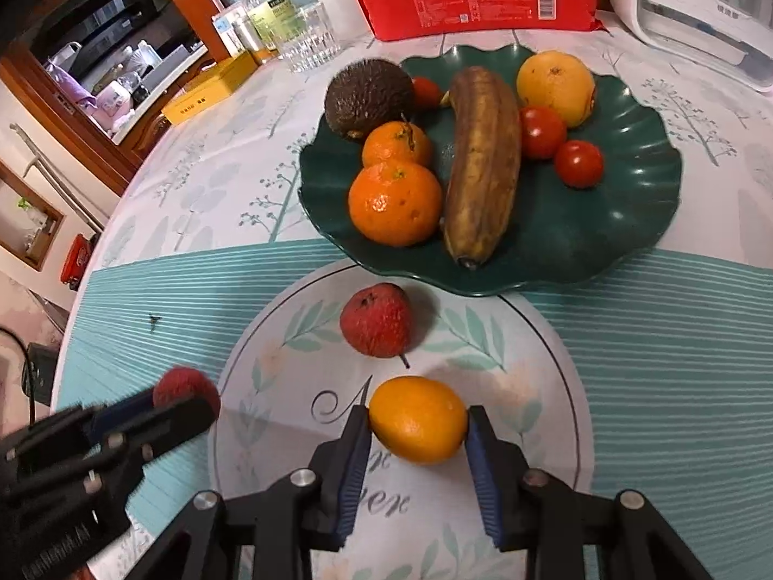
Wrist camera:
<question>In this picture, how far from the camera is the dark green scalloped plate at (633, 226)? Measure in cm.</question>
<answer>13.0</answer>
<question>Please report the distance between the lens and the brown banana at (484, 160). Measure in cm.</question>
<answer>12.8</answer>
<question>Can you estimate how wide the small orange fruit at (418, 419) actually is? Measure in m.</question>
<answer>0.036</answer>
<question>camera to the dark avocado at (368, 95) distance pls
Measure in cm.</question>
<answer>15.9</answer>
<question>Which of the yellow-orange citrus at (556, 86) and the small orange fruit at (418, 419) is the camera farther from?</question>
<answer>yellow-orange citrus</answer>
